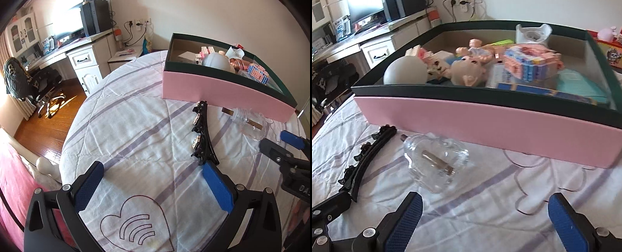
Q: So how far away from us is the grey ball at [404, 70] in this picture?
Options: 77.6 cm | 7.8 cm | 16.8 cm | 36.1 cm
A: 16.8 cm
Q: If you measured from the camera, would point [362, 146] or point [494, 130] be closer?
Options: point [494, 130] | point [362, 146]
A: point [494, 130]
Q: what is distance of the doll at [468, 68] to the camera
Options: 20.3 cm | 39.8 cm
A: 20.3 cm
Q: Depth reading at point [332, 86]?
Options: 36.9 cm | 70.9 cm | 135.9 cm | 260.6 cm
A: 135.9 cm
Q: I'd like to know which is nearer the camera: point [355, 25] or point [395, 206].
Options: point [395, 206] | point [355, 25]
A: point [395, 206]
